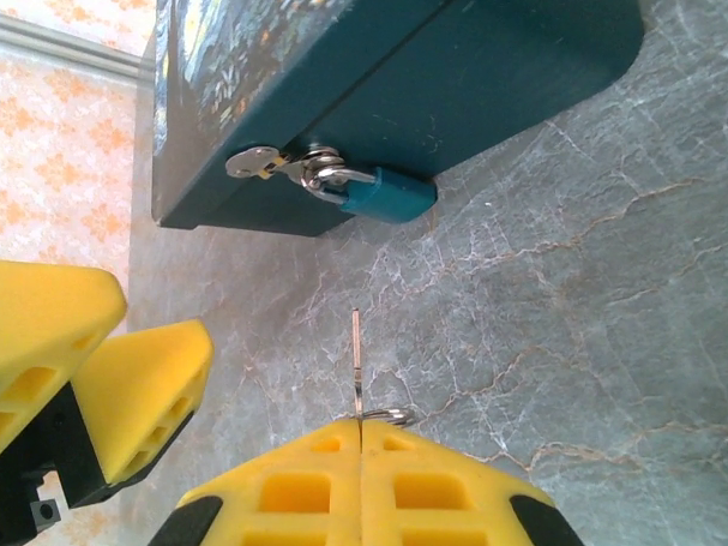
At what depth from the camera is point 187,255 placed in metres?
0.420

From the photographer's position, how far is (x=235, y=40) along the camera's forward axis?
0.124m

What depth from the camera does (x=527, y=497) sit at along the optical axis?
0.064 metres

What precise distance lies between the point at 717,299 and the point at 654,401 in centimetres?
2.6

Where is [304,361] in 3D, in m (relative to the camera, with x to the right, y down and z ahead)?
(-0.030, 0.045, 0.236)

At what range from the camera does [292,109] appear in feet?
0.367

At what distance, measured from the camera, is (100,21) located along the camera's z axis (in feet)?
2.182

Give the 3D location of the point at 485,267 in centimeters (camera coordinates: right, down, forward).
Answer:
(3.8, -0.2, 14.6)

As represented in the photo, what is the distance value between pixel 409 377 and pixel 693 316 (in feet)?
0.311

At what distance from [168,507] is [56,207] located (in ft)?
1.577

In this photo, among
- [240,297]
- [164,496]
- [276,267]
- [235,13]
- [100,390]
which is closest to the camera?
[235,13]

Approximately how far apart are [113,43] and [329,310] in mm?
717

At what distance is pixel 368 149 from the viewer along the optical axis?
139mm

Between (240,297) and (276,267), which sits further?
(240,297)

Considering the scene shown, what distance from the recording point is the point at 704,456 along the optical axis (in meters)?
0.096

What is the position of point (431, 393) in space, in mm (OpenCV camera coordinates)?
(23, 41, 162)

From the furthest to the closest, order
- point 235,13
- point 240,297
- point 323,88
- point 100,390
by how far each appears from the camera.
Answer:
point 240,297
point 100,390
point 235,13
point 323,88

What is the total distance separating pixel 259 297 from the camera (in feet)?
0.939

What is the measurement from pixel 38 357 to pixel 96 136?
74.0 centimetres

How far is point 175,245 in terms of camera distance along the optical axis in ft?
1.503

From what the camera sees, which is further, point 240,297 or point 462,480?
point 240,297

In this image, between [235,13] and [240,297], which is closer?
[235,13]
